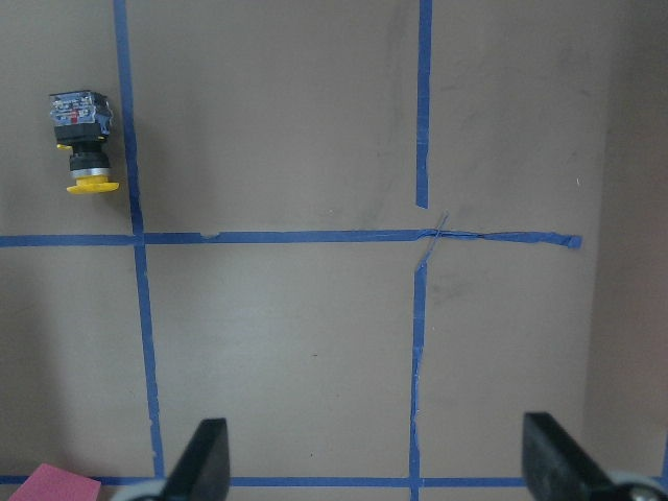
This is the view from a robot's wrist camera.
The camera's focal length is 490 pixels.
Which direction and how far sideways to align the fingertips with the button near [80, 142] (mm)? My estimate is 211 mm left.
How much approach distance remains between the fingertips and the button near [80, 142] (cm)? 22.4 cm more.
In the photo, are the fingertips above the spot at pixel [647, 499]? Yes.
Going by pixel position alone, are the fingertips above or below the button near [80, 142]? The fingertips appear below the button near [80, 142] in the picture.
